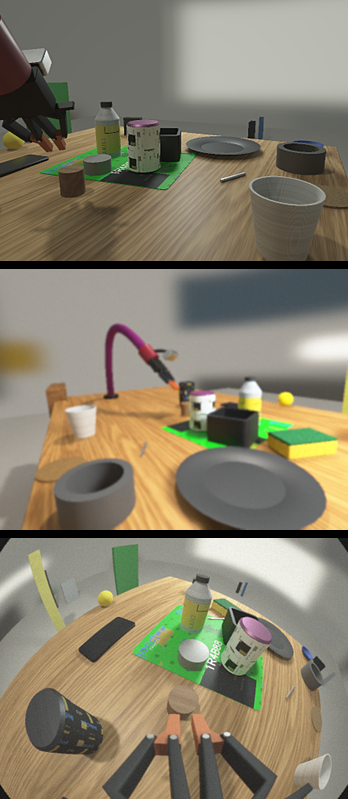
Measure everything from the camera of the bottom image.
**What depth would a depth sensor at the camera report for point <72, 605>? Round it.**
The image puts point <72, 605> at a depth of 172 centimeters.

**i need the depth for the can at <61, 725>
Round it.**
The can at <61, 725> has a depth from the camera of 8 centimeters.

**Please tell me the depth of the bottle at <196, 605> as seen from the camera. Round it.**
The range from the camera to the bottle at <196, 605> is 26 centimeters.

